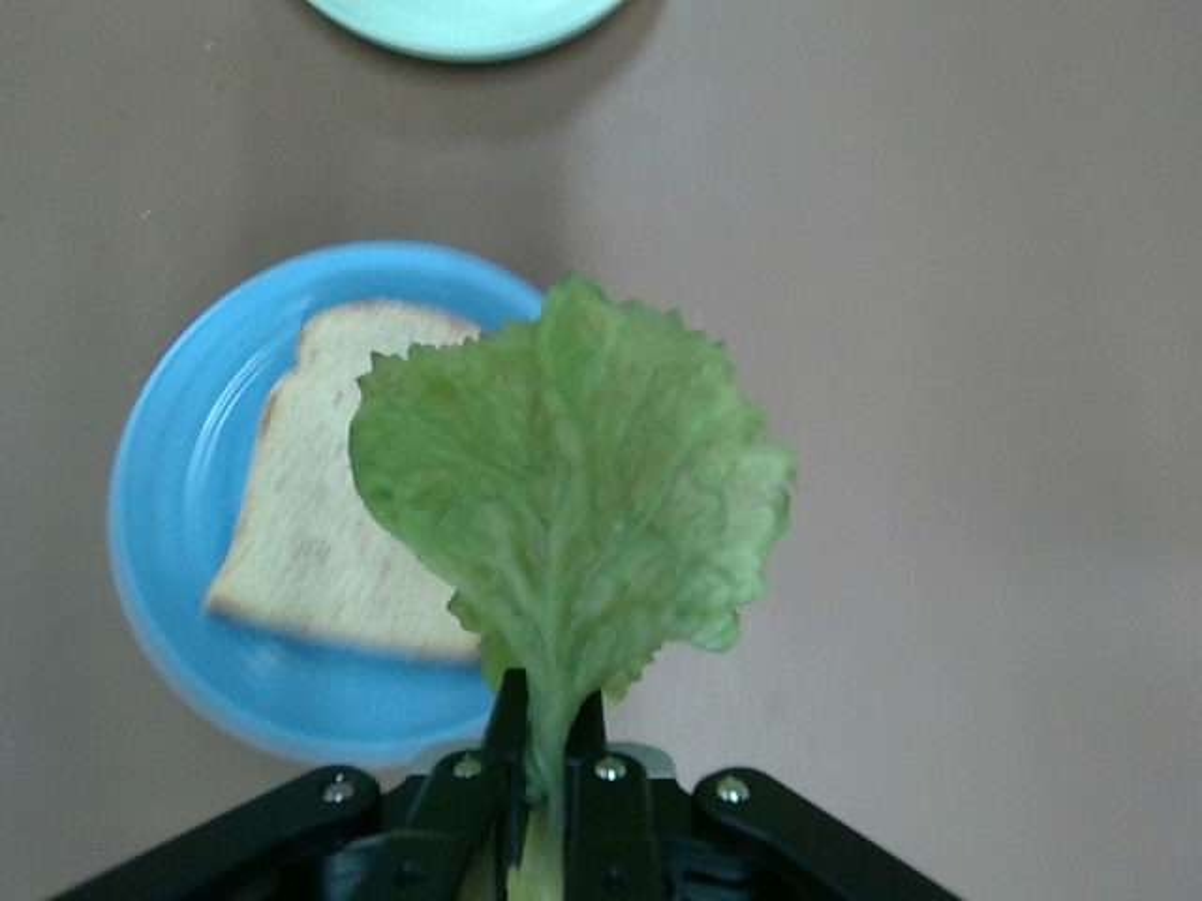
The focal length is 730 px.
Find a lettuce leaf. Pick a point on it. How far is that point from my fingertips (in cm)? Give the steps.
Where the fingertips would meet: at (557, 718), depth ≈ 16.4 cm
Lettuce leaf: at (573, 460), depth ≈ 14.5 cm
Forward = object depth - fingertip depth = 14.5 - 16.4 = -1.9 cm
Right of the fingertips ≈ 0.4 cm
Down from the fingertips ≈ -5.8 cm
Total distance = sqrt(forward^2 + right^2 + down^2) = sqrt((-1.9)^2 + 0.4^2 + (-5.8)^2) = 6.1 cm
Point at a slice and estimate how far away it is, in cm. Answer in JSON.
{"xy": [314, 571], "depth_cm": 28.0}
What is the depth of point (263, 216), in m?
0.317
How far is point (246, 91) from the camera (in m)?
0.325
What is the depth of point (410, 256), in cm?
29.5
